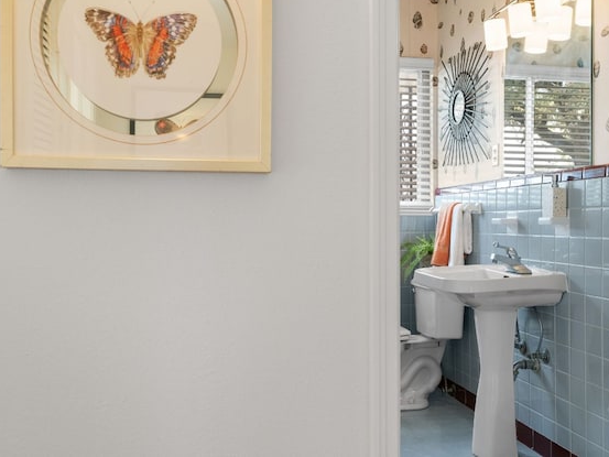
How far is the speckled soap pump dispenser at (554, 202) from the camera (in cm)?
275.0
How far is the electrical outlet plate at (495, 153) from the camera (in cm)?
348.8
